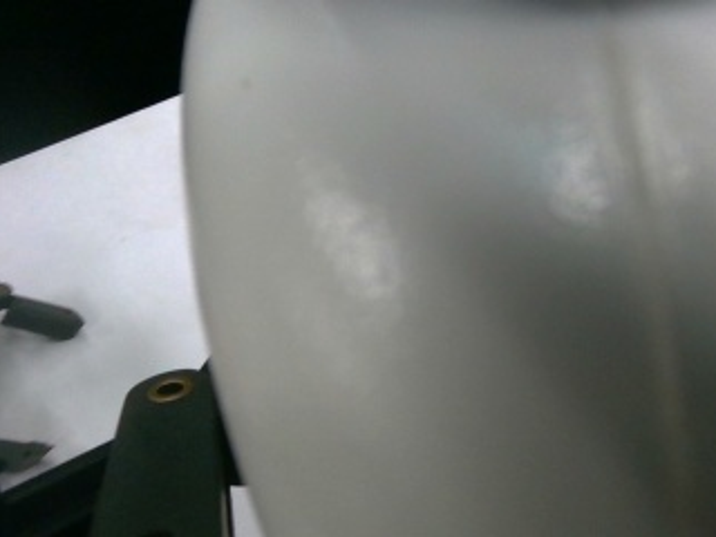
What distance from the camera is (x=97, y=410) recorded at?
12.14 inches

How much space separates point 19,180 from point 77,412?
0.242 m

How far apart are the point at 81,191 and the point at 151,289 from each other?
13.5 centimetres

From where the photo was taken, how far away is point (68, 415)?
0.307 meters

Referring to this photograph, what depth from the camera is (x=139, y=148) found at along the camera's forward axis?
465mm

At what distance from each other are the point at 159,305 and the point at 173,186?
12.5 centimetres

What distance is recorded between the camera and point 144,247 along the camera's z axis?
1.279 feet

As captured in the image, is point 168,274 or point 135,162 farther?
point 135,162

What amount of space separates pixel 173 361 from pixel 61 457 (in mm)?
77

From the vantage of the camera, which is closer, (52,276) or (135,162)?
(52,276)

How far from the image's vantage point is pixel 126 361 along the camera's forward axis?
32.8 cm

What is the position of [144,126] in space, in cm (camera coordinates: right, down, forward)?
(-20.4, -13.7, 48.6)

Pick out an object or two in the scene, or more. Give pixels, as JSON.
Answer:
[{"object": "white pump bottle", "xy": [551, 278]}]

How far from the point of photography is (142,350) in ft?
1.094

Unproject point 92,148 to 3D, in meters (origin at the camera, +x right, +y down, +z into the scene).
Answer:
(-0.241, -0.110, 0.466)

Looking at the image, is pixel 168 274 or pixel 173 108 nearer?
pixel 168 274

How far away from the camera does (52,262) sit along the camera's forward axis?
0.382m

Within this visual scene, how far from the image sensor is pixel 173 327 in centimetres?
34.3
